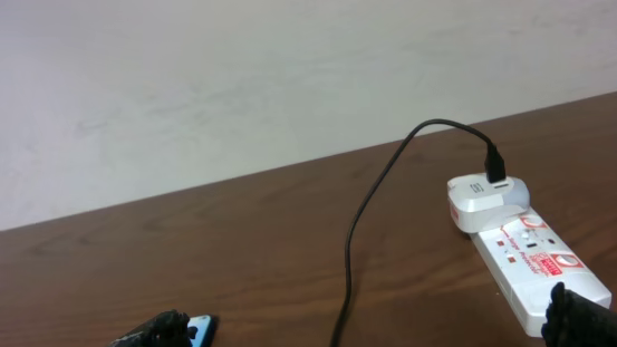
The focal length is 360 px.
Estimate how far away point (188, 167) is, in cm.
61.3
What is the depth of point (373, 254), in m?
0.379
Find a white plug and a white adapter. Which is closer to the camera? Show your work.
White plug: pixel (487, 204), depth ≈ 32.0 cm
White adapter: pixel (531, 261), depth ≈ 28.7 cm
Comparison: 28.7 < 32.0
Closer to the camera: white adapter
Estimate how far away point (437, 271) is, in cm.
33.8
